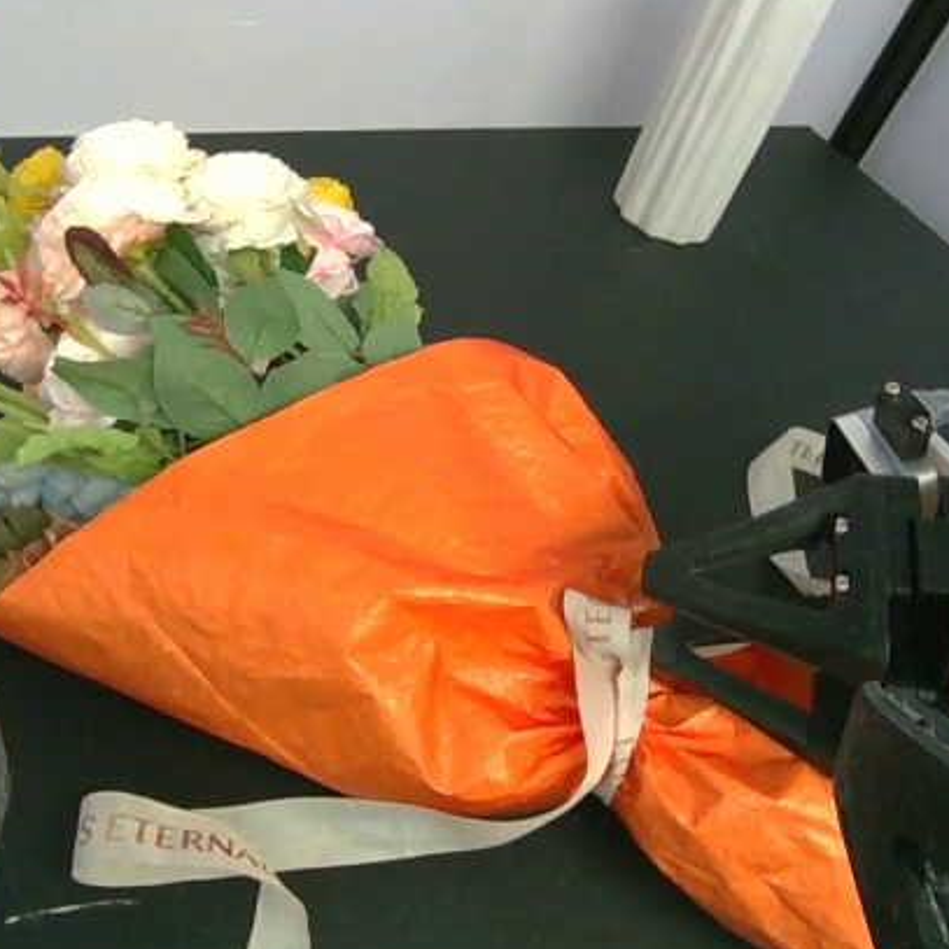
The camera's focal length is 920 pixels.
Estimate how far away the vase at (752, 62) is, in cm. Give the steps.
Real span ≈ 7.4 cm
Edges: (690, 33), (791, 81)
Span in pixels = √((791 − 690)² + (81 − 33)²) = 112 px
Depth = focal length × real span ÷ span in pixels = 920 × 7.4 ÷ 112 = 60.8 cm
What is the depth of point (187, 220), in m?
0.374
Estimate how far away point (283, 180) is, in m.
0.441
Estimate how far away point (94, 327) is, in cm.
36.4
